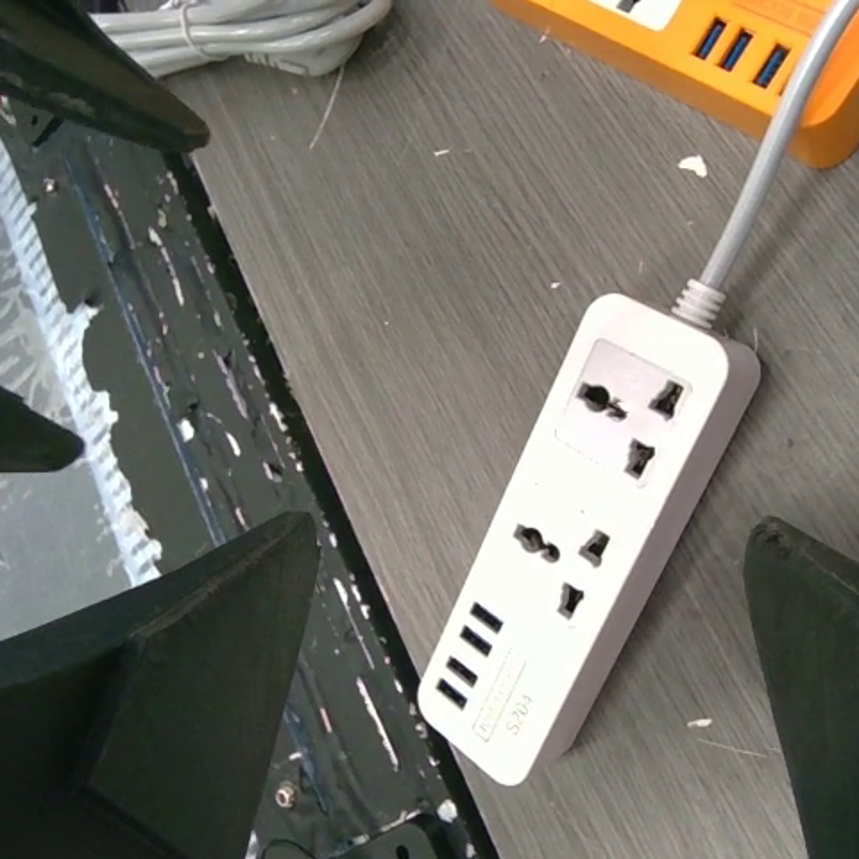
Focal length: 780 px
Query: Which half of a mirrored copy of this photo contains the white power strip near (657, 383), right or left?
Result: left
Query: Which of the white power strip near (657, 383) or the orange power strip near (714, 49) sits with a smaller gap to the image's upper border?
Result: the orange power strip
Query: Because of the white power strip near (657, 383), which side of the frame is the safe lane, left or right?
Result: left
